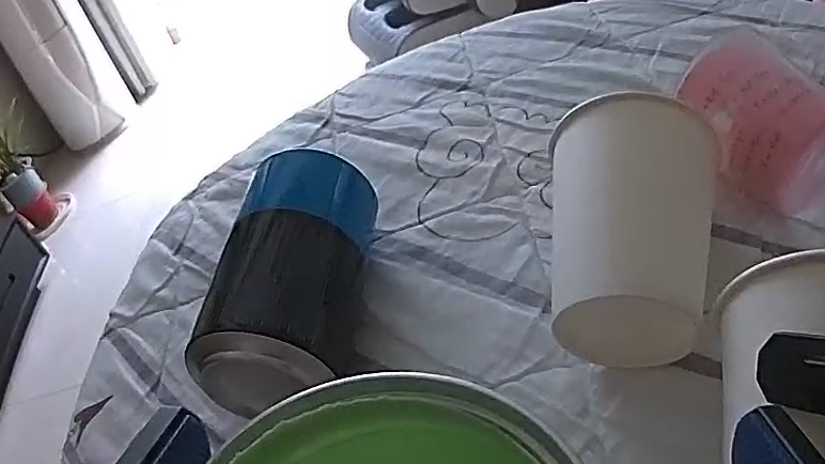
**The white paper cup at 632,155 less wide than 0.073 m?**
yes

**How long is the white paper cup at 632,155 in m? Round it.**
0.10

